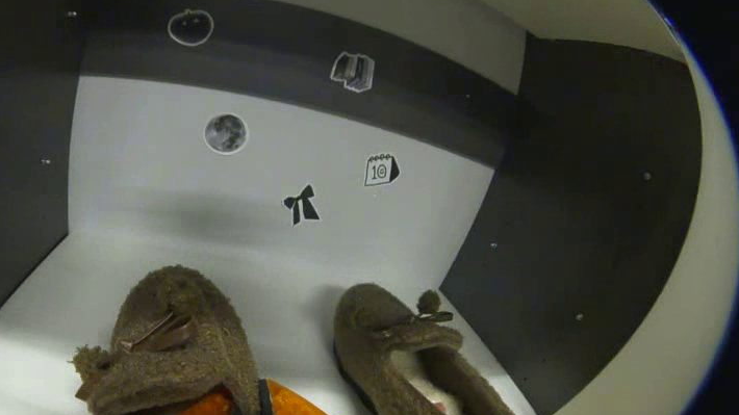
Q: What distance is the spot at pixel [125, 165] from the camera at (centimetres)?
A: 25.7 centimetres or so.
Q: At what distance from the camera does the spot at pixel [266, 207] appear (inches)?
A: It's 13.1 inches away.
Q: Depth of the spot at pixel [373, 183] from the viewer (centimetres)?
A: Close to 36.5 centimetres.
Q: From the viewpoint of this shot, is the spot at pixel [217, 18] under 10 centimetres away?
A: no
